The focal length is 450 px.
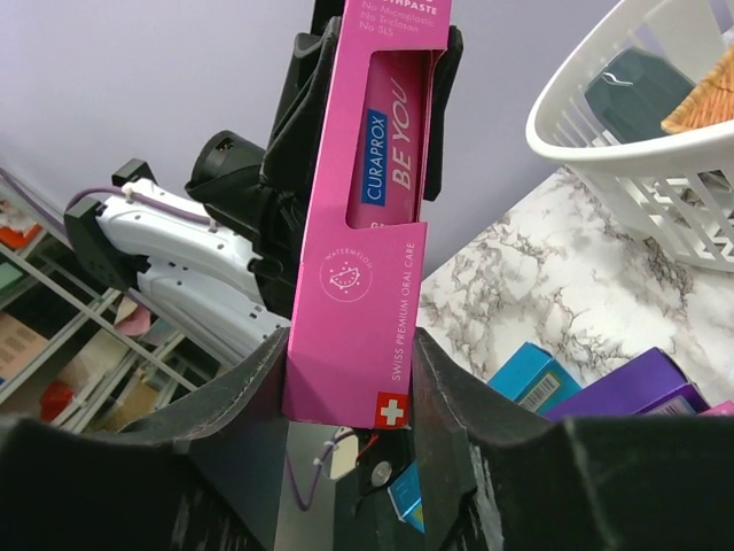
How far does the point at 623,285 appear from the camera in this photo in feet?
1.441

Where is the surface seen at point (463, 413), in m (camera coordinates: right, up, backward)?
(0.016, -0.023, -0.077)

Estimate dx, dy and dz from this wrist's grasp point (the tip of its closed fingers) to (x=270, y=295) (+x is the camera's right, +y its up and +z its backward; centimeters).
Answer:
(-7.7, 0.5, -22.5)

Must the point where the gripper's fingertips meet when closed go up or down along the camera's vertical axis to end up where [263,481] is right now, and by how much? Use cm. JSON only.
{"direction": "down", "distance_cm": 2.5}

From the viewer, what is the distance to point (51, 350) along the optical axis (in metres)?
2.323

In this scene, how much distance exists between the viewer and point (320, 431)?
26.07 inches

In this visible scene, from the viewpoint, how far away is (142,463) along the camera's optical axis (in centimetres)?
4.9

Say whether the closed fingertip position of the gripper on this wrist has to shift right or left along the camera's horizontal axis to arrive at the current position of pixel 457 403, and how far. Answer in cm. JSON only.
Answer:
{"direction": "right", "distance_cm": 2.2}

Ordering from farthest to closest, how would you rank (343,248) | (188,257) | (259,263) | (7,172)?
(7,172) > (188,257) > (259,263) > (343,248)

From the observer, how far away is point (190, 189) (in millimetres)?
311

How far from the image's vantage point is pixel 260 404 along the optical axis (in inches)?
3.84

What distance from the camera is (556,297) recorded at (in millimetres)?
496

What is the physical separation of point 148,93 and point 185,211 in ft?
1.199

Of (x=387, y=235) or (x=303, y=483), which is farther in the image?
(x=303, y=483)

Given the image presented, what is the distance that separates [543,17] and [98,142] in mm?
688

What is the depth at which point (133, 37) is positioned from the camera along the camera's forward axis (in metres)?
0.627

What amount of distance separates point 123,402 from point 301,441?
2.220 meters

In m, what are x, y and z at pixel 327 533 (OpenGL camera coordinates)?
(-0.047, -0.283, -0.495)

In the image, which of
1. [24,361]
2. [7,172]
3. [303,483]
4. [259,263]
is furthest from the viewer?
[24,361]

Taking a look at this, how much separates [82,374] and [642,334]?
2721 millimetres

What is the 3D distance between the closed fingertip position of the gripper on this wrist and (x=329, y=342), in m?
0.022

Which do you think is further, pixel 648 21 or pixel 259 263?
pixel 648 21

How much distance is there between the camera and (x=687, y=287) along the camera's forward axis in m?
0.384

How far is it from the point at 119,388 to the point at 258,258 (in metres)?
2.586

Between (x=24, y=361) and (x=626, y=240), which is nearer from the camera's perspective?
(x=626, y=240)

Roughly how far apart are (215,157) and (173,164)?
458 millimetres

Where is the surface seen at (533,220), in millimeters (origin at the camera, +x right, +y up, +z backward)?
(234, 81, -642)
